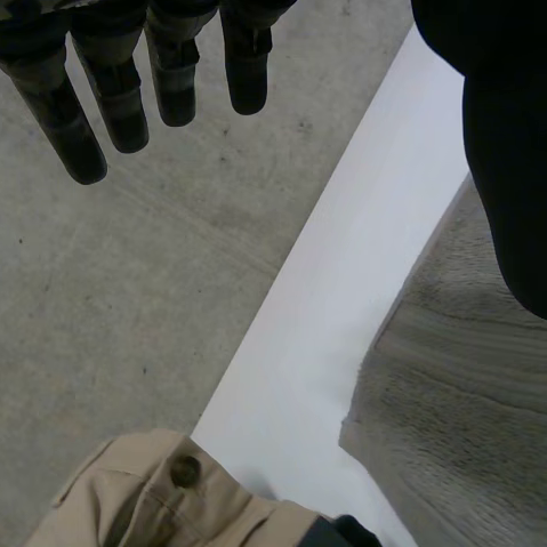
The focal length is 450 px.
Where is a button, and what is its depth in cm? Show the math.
Position in the image: (186, 469)
Edges: (184, 455), (184, 488)
Size in pixels = 488 - 455 = 33 px
Actual size: about 1.9 cm
Distance = focal length * actual size / size in pixels = 450 * 1.9 / 33 = 25.9 cm
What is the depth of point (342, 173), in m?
0.637
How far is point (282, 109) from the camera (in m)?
0.666
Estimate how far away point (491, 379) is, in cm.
20.5
